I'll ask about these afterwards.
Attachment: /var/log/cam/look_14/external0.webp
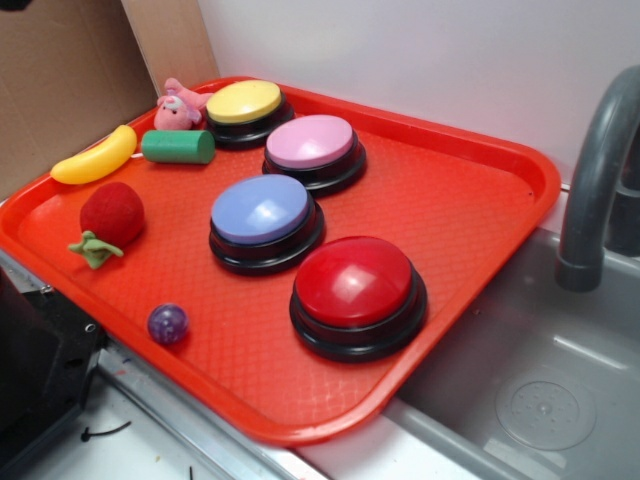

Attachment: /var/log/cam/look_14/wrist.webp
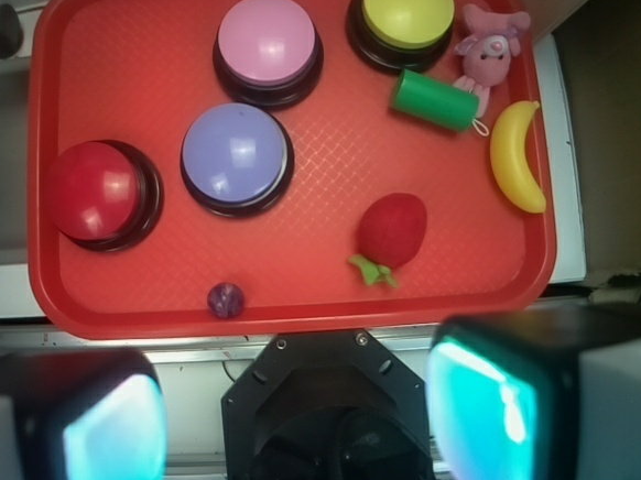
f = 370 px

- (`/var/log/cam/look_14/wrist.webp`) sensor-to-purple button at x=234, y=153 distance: 24.7 centimeters
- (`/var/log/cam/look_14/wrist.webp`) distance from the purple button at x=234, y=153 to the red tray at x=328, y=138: 8.1 centimeters
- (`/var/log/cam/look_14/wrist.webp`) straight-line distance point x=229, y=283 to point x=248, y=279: 2.0 centimeters
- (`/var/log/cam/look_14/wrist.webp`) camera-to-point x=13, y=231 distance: 26.8 centimeters
